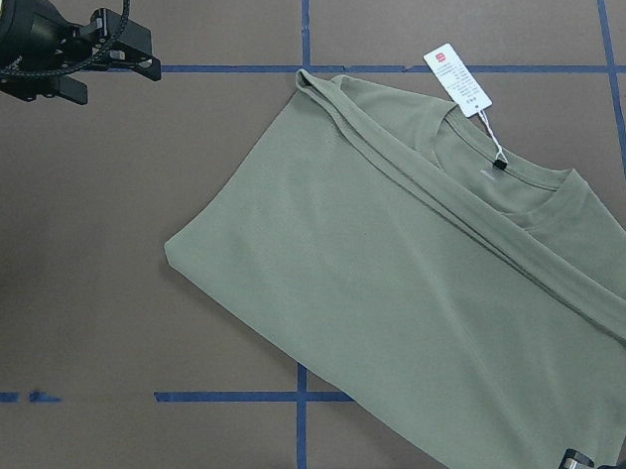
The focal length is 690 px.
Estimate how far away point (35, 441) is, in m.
0.736
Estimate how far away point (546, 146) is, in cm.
86.4
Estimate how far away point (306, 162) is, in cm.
83.7
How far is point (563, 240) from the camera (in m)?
0.817
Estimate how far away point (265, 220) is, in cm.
80.5
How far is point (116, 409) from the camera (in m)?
0.750
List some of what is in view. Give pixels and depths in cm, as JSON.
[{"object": "olive green long-sleeve shirt", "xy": [496, 301], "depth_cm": 78.9}, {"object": "white paper price tag", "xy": [458, 82], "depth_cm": 89.3}]
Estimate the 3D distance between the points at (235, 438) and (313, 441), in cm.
8.4
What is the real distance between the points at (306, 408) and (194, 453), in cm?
12.6
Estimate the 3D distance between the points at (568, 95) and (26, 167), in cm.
68.6
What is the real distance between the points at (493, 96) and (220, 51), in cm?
35.7
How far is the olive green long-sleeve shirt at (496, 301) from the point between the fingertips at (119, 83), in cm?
47.6
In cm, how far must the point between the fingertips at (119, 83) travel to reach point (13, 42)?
16.0
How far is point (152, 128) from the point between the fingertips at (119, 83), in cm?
18.4
